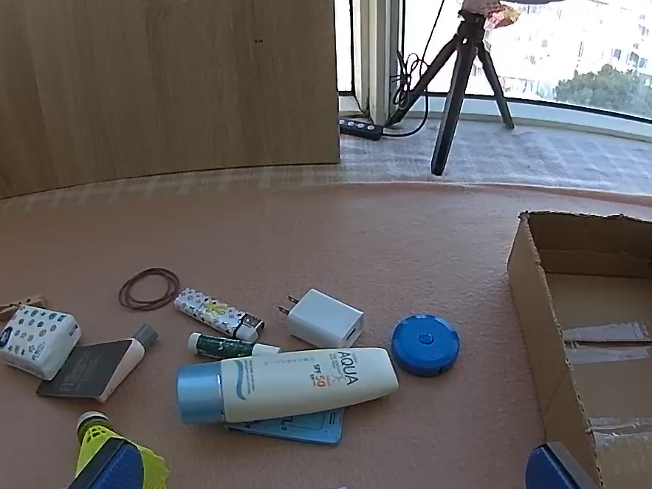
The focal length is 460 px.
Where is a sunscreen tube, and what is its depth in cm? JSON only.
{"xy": [311, 380], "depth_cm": 28.5}
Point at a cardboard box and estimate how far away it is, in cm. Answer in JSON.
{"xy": [647, 380], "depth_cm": 29.7}
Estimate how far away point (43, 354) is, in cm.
30.8
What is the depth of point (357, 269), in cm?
39.2
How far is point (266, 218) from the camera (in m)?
0.447
